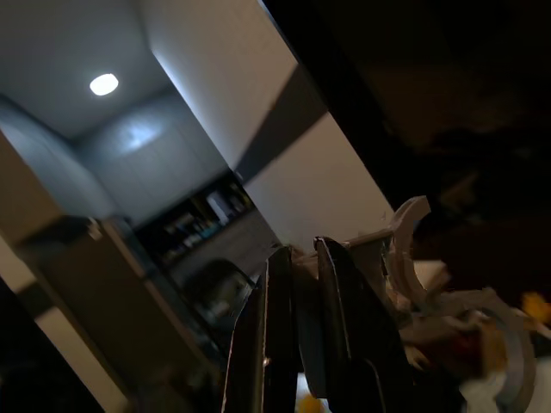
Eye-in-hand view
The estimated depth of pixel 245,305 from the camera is 8 cm.
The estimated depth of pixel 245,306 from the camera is 8 cm.
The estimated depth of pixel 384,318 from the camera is 7 cm.
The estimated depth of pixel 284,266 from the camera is 9 cm.
